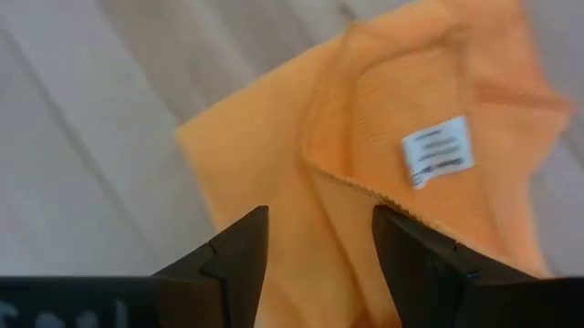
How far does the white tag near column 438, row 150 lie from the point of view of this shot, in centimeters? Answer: ~11.9 cm
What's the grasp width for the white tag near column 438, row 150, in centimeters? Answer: ~1.9 cm
